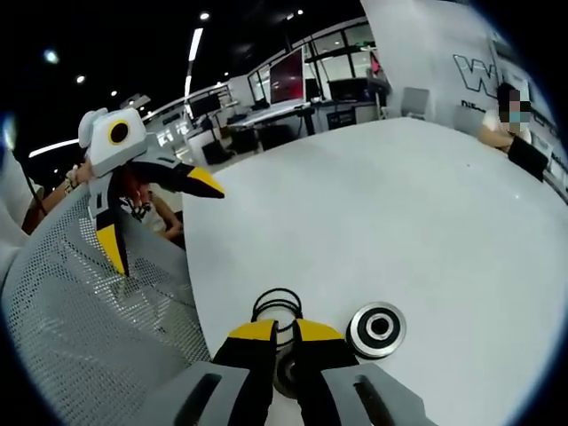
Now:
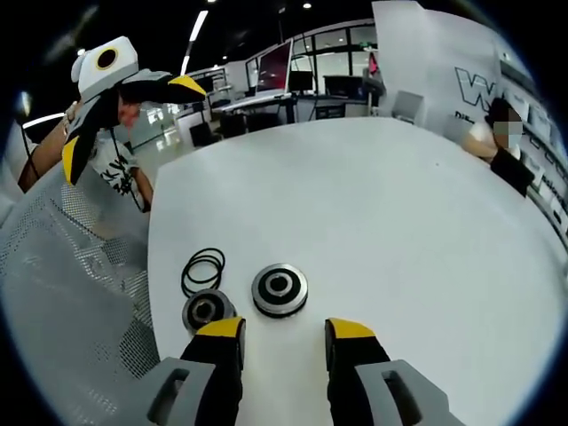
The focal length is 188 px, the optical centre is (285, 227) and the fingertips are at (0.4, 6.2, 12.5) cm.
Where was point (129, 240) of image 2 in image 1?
[164, 279]
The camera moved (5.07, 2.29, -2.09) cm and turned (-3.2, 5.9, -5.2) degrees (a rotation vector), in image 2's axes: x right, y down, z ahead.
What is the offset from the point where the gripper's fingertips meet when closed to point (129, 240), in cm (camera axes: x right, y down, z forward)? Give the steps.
Same point in image 1: (164, 279)
Lens distortion: too large to triangulate
Depth: about 20.4 cm
Right of the camera: about -22.9 cm
Down from the camera: about 1.9 cm
Offset = (right, down, depth) - fingertips = (-22.9, 1.9, 20.4) - (0.4, 6.2, 12.5) = (-23.3, -4.3, 7.9) cm
Would closing now pinch that exact spot? no
